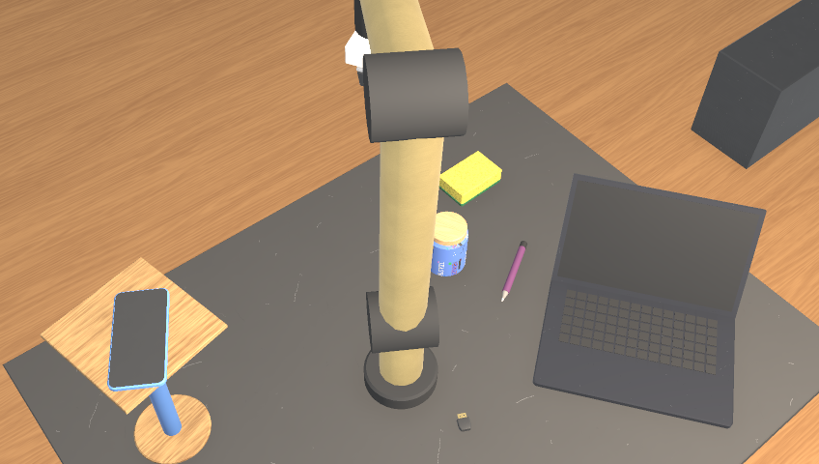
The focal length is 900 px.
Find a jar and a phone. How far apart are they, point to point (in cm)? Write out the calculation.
Jar: pixel (449, 244), depth ≈ 156.2 cm
Phone: pixel (139, 339), depth ≈ 118.9 cm
Difference in the image plane ≈ 44.2 cm
Depth difference = 156.2 - 118.9 = 37.3 cm
Distance = √(difference in the image plane² + depth difference²) = √(44.2² + 37.3²) = 57.8 cm
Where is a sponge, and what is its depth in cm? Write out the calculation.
Location: (469, 178)
Edges: (446, 194), (492, 162)
Apparent size = √((492 - 446)² + (194 - 162)²) = 56 px
True size ≈ 11.3 cm
Depth = focal length · true size / apparent size = 900 · 11.3 / 56 = 181.6 cm
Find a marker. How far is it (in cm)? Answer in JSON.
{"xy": [514, 269], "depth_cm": 163.4}
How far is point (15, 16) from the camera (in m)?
3.36
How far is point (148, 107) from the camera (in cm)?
306.3
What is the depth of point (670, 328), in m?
1.56
